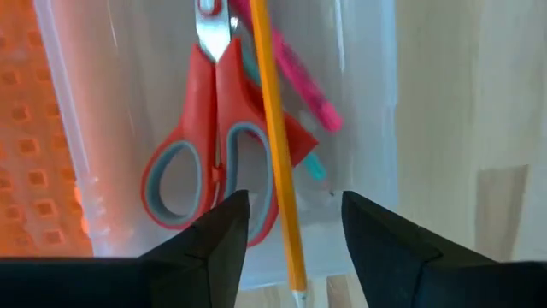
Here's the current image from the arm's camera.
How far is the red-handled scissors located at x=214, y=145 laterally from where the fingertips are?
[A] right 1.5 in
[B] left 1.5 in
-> [B]
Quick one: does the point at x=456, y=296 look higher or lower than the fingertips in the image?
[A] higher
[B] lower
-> [B]
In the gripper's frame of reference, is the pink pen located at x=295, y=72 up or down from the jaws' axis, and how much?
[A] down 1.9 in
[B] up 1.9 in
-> [B]
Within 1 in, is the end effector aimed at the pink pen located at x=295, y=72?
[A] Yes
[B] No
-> [B]
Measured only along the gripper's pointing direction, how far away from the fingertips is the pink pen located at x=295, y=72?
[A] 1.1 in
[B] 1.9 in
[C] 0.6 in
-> [B]
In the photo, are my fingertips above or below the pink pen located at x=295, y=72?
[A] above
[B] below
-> [B]
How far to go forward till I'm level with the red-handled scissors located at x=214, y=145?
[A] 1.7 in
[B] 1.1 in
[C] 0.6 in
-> [B]
